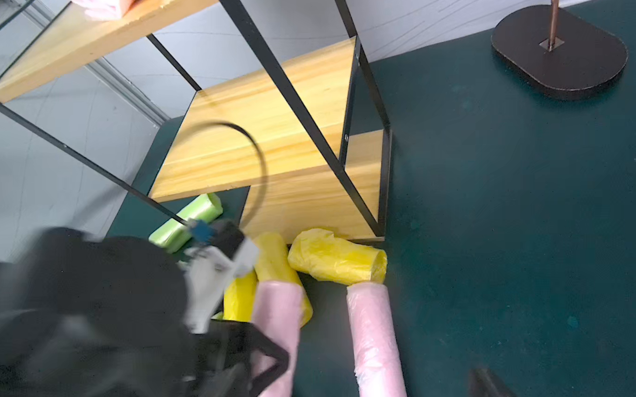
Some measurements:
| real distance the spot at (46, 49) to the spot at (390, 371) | 44 centimetres |
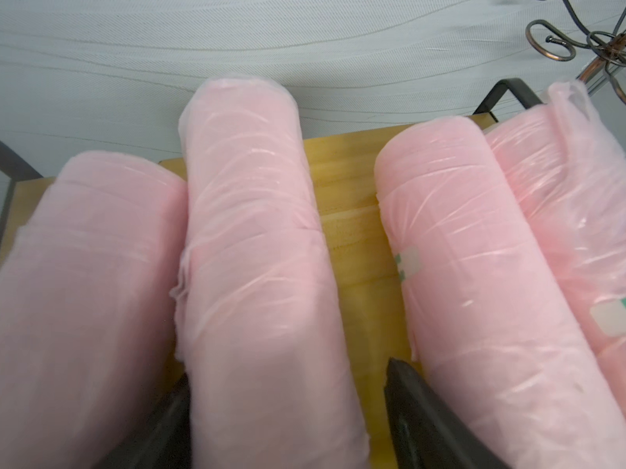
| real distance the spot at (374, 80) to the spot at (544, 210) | 36 centimetres |
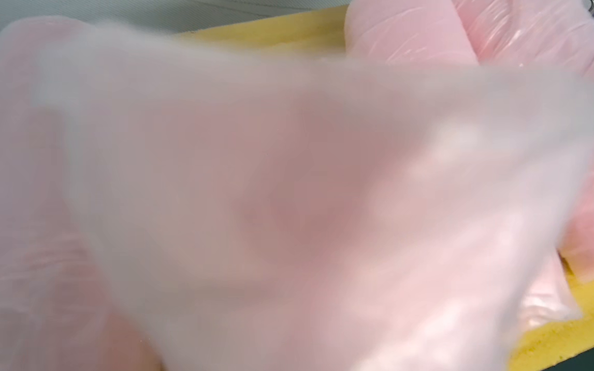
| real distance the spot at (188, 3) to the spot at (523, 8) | 38 centimetres |
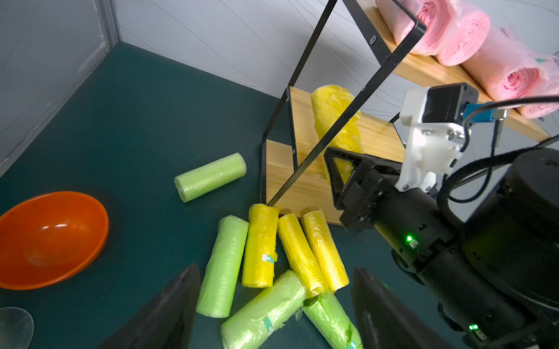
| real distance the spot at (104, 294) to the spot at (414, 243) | 38 centimetres |
